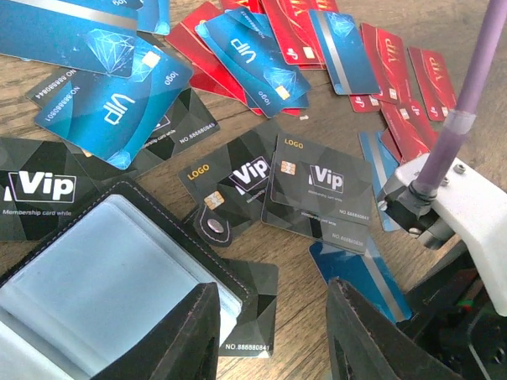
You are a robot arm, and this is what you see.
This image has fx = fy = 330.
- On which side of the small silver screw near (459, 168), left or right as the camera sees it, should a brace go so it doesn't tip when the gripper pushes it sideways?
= right
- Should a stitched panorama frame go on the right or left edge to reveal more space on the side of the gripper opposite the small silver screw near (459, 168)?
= left
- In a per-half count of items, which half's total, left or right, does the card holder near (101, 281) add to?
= left
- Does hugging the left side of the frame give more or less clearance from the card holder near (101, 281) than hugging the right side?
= less
